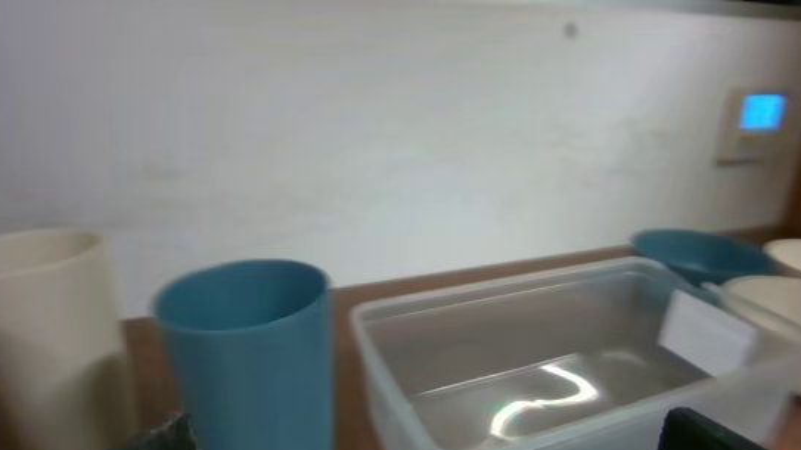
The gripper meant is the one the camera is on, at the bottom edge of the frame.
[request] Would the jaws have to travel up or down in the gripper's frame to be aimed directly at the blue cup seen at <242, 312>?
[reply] down
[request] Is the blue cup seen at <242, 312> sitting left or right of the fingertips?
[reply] left
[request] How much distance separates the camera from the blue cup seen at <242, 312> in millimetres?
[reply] 295
